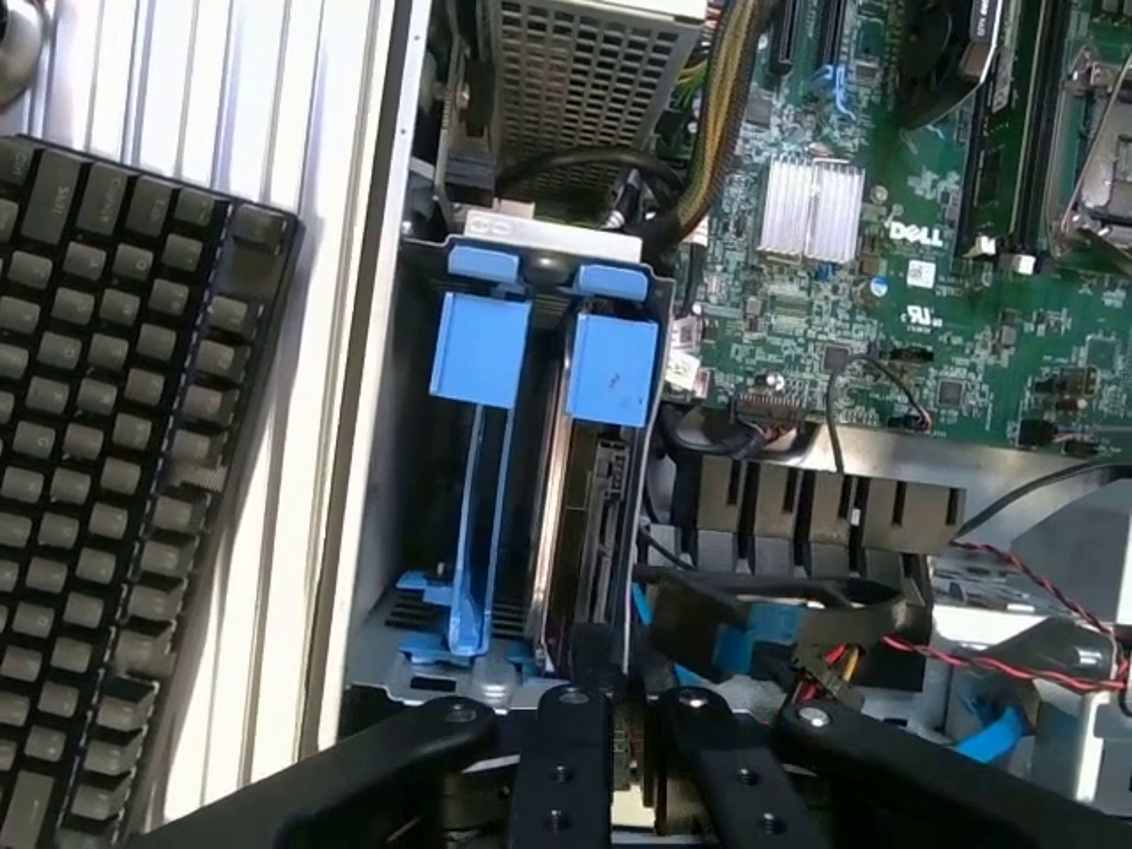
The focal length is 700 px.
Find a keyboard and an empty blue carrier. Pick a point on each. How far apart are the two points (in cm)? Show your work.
Keyboard: pixel (107, 496), depth ≈ 28.8 cm
Empty blue carrier: pixel (483, 379), depth ≈ 17.3 cm
Offset in the image plane ≈ 17.6 cm
Depth offset = 28.8 - 17.3 = 11.5 cm
Distance = sqrt(offset in the image plane^2 + depth offset^2) = sqrt(17.6^2 + 11.5^2) = 21.0 cm
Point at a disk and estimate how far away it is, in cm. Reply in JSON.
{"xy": [595, 533], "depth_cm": 18.3}
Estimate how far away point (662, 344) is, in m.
0.18
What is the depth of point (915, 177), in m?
0.32
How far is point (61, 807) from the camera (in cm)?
28.7
